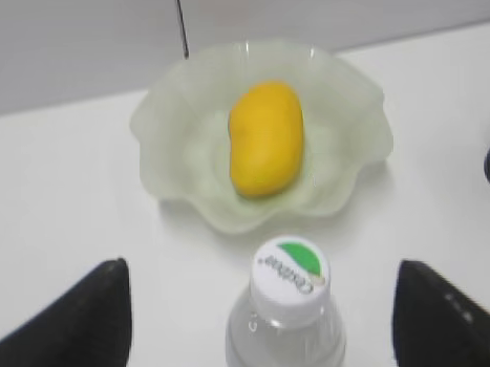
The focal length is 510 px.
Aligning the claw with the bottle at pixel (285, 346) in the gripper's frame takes 0.012 m right and 0.076 m down.
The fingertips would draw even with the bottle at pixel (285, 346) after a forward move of 0.075 m.
